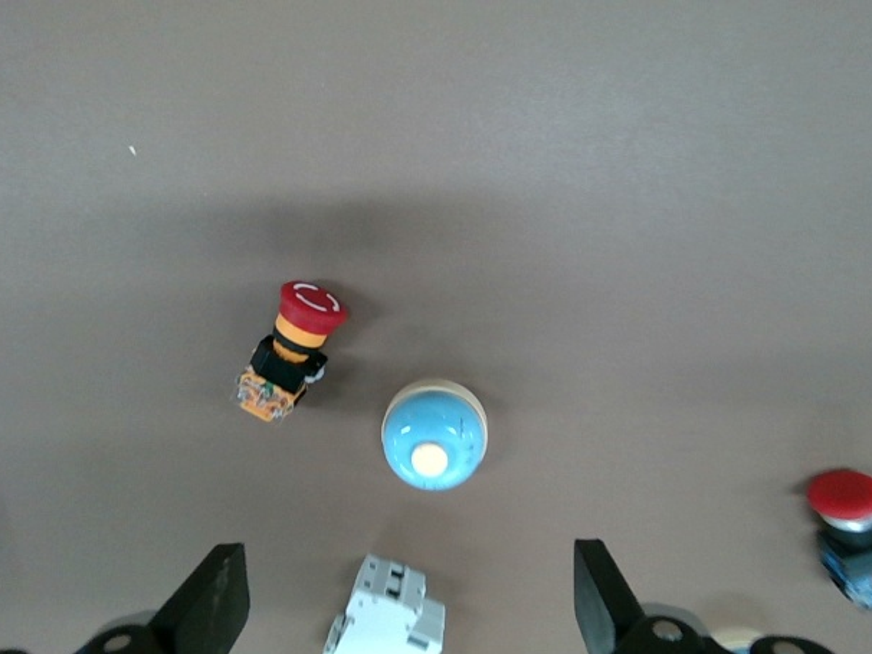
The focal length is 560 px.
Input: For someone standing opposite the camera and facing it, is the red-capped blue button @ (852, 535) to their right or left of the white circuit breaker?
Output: Left
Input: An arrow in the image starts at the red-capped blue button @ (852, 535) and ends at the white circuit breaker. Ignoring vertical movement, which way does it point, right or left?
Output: Left
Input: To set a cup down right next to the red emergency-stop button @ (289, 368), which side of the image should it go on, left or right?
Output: Left
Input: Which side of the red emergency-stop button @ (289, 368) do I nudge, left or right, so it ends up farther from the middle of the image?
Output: Right
